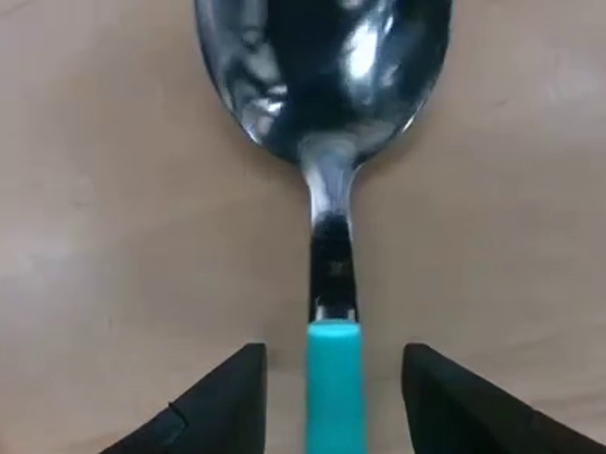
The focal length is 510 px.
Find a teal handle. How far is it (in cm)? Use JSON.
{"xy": [329, 450], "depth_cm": 9.5}
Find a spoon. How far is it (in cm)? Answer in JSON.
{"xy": [321, 63], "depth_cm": 7.4}
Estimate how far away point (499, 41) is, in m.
0.074
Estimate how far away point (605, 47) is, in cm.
7.3
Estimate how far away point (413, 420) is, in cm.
9.7
